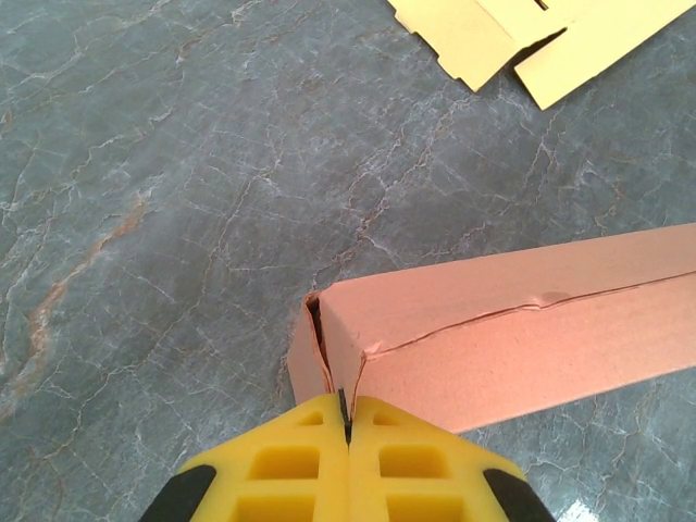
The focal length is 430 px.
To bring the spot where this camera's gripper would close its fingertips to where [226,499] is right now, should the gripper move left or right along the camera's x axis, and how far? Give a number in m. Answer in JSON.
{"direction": "left", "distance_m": 0.016}

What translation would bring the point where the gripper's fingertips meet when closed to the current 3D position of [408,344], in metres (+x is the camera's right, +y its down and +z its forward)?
(0.012, -0.019, -0.010)

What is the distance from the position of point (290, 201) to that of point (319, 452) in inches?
6.89

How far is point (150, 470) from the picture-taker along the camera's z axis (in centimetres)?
17.3

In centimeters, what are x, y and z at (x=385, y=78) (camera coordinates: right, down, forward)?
(2.8, -11.8, 27.5)

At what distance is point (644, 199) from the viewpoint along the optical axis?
10.75 inches

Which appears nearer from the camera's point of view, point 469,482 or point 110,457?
point 469,482

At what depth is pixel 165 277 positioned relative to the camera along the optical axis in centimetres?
20.4

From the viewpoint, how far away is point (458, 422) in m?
0.10

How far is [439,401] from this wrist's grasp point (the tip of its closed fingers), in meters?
0.02

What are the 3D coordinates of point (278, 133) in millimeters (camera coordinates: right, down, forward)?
(-37, -74, 245)

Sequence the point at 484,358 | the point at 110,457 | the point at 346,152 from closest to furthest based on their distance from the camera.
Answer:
1. the point at 484,358
2. the point at 110,457
3. the point at 346,152

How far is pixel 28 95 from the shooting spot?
228 mm

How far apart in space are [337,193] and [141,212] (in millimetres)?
102

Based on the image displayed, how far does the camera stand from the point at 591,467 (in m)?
0.20

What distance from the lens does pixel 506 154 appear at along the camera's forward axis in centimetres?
26.8

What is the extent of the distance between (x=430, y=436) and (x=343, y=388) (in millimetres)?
23

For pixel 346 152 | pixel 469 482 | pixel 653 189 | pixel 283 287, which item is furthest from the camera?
pixel 653 189

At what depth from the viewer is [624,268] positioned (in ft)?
0.36

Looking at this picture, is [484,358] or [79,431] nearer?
[484,358]

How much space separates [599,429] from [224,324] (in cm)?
19.1

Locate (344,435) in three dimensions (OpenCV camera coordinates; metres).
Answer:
(0.000, 0.030, 0.073)

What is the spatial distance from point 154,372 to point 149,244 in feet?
0.20

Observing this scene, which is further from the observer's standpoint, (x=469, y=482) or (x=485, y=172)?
(x=485, y=172)

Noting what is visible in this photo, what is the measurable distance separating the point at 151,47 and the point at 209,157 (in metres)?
0.09

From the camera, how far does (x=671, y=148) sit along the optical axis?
29.5cm

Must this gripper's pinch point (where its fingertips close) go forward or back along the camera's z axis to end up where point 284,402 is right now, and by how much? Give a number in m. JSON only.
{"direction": "forward", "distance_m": 0.098}
